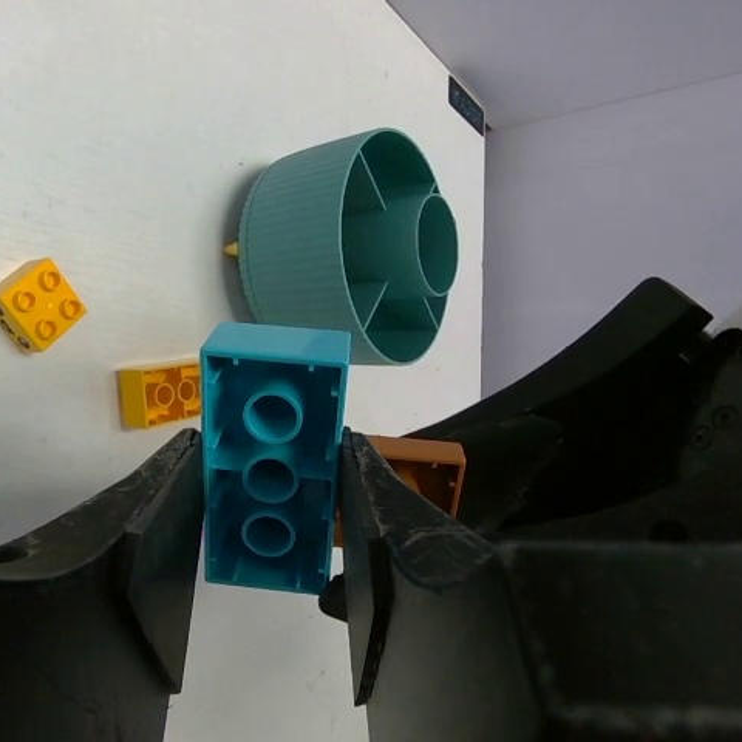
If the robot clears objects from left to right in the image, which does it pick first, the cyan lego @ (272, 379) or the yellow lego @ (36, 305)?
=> the yellow lego
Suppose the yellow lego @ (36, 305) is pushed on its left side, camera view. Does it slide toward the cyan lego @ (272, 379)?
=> yes
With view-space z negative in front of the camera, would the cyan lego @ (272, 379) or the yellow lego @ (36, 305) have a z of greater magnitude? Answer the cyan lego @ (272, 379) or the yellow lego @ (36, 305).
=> the yellow lego
